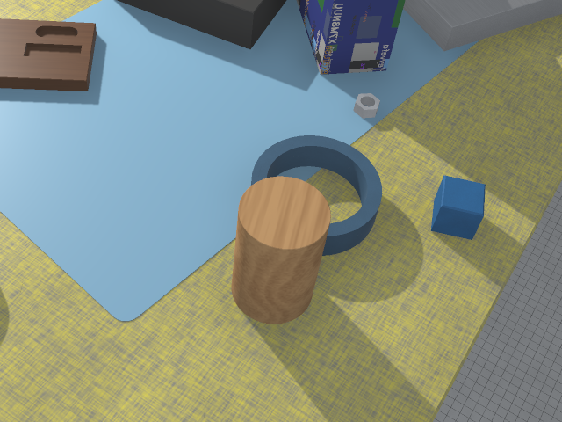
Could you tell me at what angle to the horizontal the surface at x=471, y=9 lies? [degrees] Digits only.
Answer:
0
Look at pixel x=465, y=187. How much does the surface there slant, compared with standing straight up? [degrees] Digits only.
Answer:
90
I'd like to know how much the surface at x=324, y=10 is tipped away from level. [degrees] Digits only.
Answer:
90
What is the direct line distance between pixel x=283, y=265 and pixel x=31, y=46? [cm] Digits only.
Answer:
33
